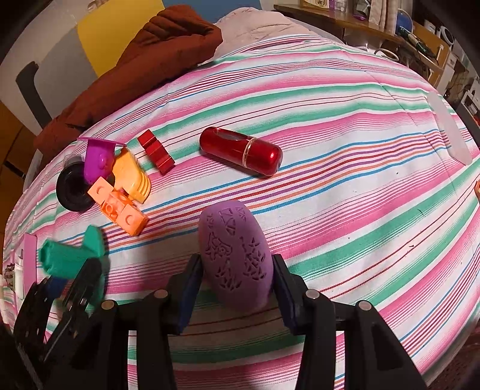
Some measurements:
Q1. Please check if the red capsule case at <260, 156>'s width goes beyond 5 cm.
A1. nope

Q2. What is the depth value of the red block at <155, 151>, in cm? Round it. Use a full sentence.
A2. Along the camera's viewing axis, the red block at <155, 151> is 15 cm out.

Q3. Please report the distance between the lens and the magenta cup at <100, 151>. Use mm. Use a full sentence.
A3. From where the picture was taken, the magenta cup at <100, 151> is about 131 mm away.

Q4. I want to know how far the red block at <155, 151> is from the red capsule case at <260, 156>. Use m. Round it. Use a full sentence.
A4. Measured in 3D, the distance from the red block at <155, 151> to the red capsule case at <260, 156> is 0.09 m.

